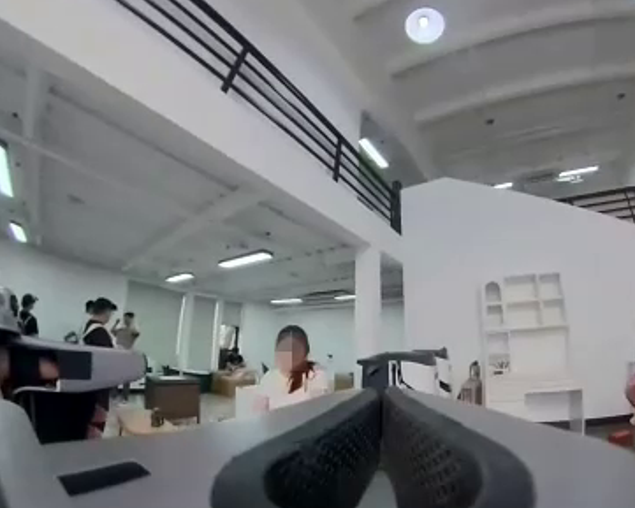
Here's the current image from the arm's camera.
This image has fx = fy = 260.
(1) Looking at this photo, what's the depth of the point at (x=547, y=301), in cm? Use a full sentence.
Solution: The camera is separated from the point at (x=547, y=301) by 228.0 centimetres.
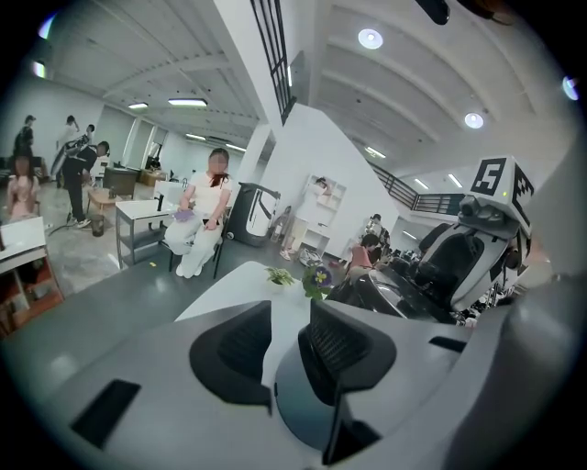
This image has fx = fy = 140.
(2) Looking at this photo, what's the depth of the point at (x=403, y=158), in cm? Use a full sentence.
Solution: The camera is separated from the point at (x=403, y=158) by 547.9 centimetres.
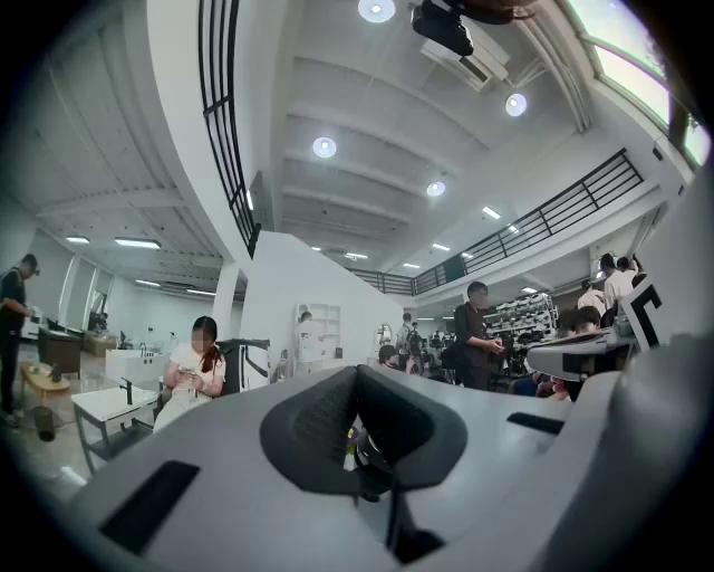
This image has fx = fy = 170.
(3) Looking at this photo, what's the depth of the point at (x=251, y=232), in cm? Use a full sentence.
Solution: The camera is separated from the point at (x=251, y=232) by 387.7 centimetres.
